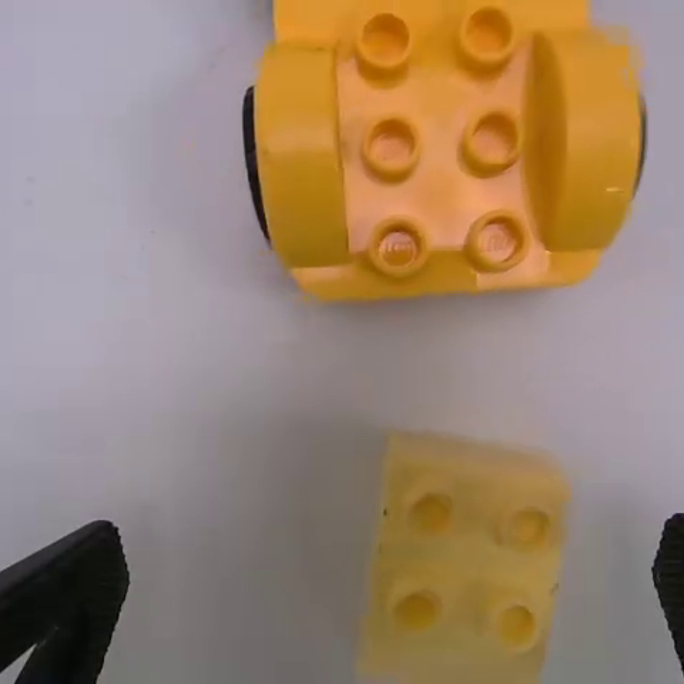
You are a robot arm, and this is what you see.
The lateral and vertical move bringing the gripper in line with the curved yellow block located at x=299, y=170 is 1 cm to the left and 6 cm up.
